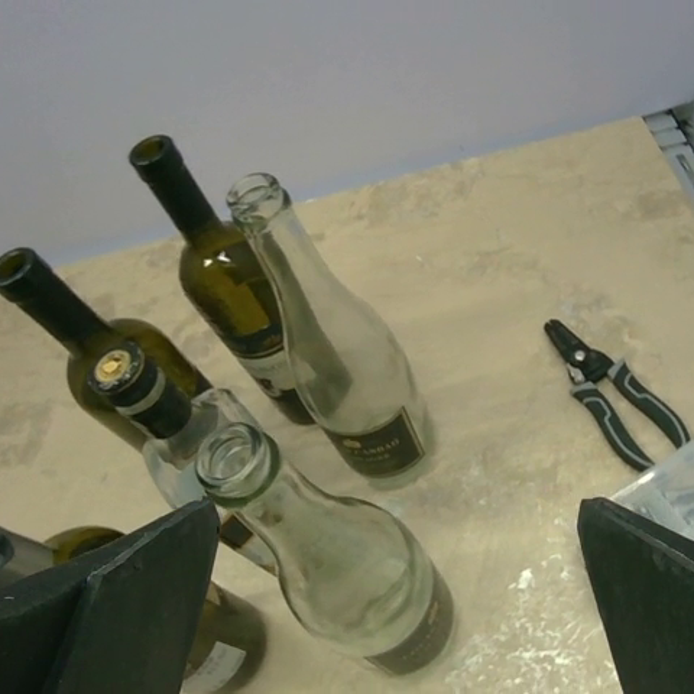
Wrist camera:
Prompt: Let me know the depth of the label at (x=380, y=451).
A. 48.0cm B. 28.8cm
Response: A

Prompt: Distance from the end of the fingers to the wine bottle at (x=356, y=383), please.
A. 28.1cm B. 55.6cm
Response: A

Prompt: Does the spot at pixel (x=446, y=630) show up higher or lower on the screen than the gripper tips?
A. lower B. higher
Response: A

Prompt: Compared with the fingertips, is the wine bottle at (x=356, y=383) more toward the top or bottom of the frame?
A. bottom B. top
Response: B

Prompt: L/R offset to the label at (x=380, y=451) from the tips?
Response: Left 1.5cm

